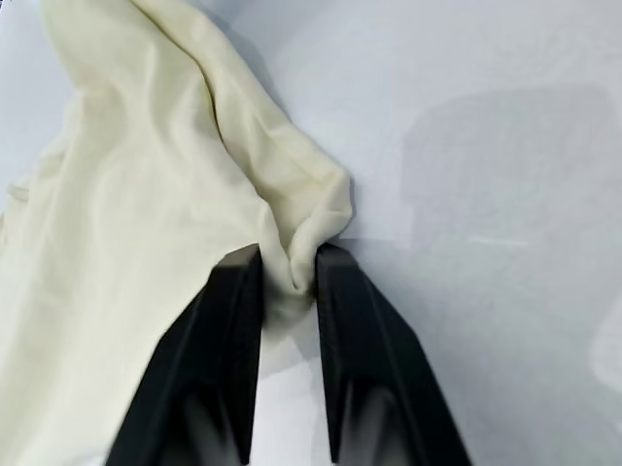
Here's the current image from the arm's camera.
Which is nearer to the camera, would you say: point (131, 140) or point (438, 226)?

Point (438, 226)

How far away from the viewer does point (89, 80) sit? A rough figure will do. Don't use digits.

One hundred fifty-six millimetres

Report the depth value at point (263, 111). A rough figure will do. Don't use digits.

One hundred ten millimetres

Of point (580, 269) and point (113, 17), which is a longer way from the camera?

Point (113, 17)

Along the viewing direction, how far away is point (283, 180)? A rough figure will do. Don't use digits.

One hundred seven millimetres

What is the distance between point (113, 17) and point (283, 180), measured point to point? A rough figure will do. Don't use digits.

One hundred twenty-four millimetres

